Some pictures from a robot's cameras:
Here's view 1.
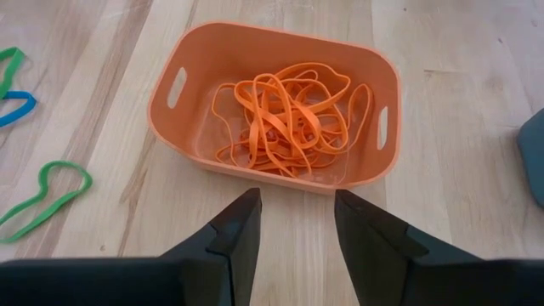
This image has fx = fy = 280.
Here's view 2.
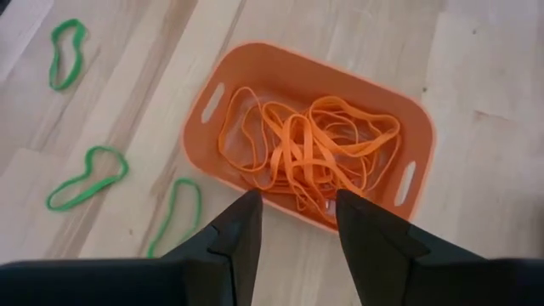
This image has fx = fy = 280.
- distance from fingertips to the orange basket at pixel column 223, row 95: 5.1 inches
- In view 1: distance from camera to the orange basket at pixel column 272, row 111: 8.4 inches
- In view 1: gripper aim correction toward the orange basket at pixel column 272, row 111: left: 0.4 inches / up: 0.5 inches
